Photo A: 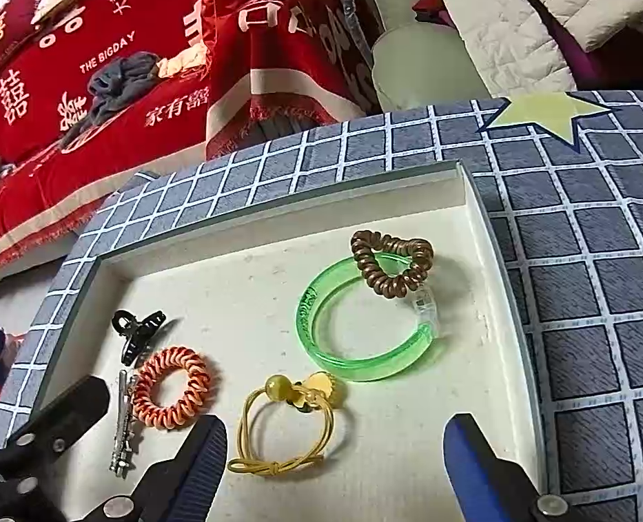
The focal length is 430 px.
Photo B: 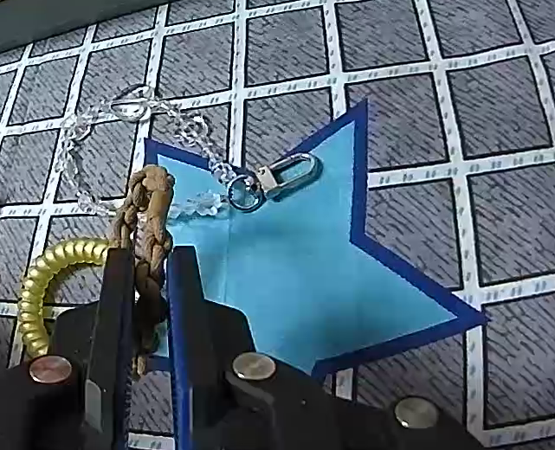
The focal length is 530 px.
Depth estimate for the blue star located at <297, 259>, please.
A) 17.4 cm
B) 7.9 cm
A
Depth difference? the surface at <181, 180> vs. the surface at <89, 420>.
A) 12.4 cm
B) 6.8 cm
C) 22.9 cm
A
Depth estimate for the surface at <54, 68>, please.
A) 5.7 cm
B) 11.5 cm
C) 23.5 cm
C
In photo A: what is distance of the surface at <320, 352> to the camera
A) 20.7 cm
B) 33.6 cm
A
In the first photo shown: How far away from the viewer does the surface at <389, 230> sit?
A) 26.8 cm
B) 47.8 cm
A
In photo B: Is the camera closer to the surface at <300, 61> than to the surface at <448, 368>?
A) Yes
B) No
B
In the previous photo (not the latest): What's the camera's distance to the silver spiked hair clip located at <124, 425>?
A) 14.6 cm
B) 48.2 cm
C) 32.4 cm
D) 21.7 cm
D
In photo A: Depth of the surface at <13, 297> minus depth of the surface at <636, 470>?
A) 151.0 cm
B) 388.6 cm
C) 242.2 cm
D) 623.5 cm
A
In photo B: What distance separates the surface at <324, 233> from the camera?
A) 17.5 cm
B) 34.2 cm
A
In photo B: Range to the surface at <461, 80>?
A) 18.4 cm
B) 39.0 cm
A
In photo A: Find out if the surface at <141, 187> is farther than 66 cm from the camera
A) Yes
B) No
B
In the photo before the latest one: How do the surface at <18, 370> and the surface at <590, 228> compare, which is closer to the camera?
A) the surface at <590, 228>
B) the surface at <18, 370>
A
